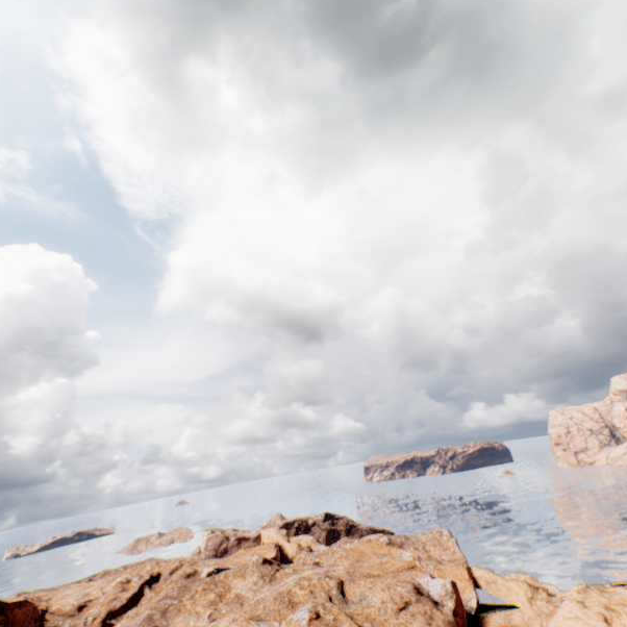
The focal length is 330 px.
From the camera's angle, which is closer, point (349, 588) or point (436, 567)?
point (349, 588)

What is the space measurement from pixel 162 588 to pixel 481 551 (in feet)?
220

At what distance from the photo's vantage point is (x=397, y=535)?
69.4 metres

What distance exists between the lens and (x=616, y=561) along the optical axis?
200ft

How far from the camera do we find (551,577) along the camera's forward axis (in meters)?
58.9

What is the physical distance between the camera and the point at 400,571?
43.2m

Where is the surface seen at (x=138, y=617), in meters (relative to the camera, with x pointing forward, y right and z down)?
(41.54, -21.97, 38.44)

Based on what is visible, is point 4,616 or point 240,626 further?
point 4,616

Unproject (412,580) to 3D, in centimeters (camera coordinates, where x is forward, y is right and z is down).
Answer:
(3664, 1092, 2979)

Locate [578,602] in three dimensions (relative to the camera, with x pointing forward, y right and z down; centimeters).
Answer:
(2549, 2023, 2236)

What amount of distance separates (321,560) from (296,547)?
87.3 feet

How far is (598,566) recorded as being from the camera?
198 ft

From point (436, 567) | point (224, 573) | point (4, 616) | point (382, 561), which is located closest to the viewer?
point (4, 616)

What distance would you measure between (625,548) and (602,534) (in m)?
9.49

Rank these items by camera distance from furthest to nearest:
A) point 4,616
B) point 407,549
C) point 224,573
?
point 407,549
point 224,573
point 4,616

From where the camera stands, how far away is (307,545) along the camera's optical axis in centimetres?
7696

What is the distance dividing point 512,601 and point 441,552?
47.4 feet

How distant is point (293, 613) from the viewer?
3328 centimetres

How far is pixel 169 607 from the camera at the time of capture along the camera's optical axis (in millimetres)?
41714

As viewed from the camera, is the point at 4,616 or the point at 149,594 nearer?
the point at 4,616

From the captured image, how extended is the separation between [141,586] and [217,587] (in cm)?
1791

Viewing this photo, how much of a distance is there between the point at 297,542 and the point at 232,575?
28436mm

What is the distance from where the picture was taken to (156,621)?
38.8 metres
